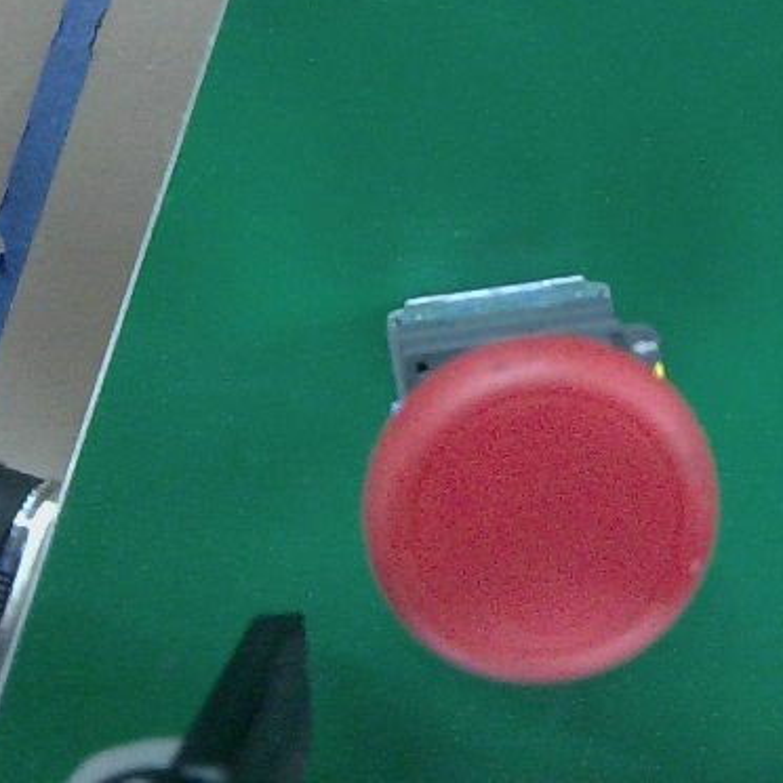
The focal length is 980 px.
Input: Before I do anything, I need to know how wide the red button is. Report lengths in inches.
Output: 1.9 inches
Input: From the camera, how far is the red button? Report lengths in inches.
Output: 5.0 inches
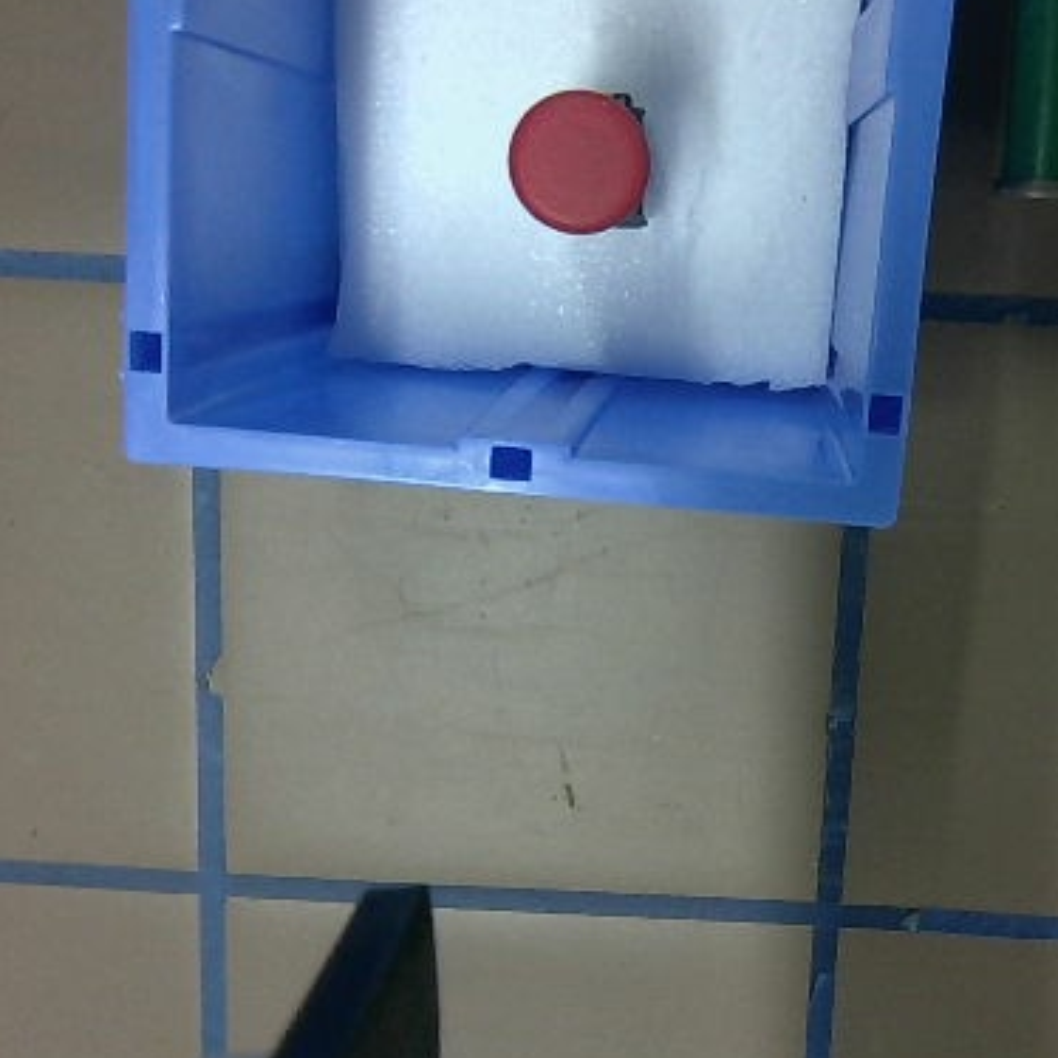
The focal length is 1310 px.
Input: From the camera, how far is the red button? Report lengths in inches.
Output: 13.9 inches
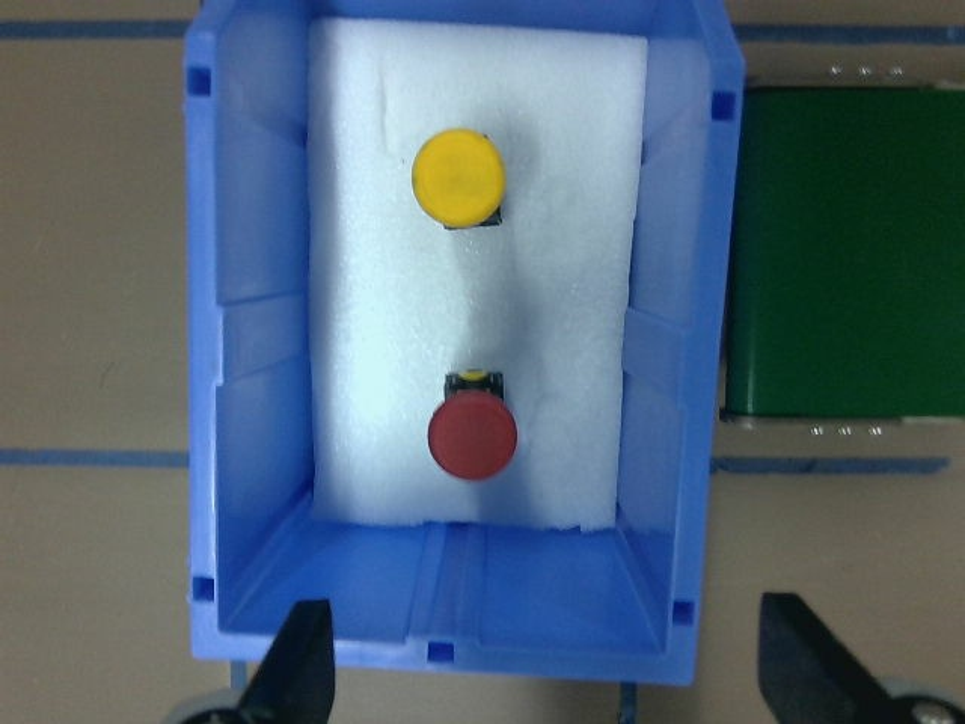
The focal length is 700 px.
Input: From the camera, how far is the blue bin? Report lengths in inches.
Output: 12.3 inches
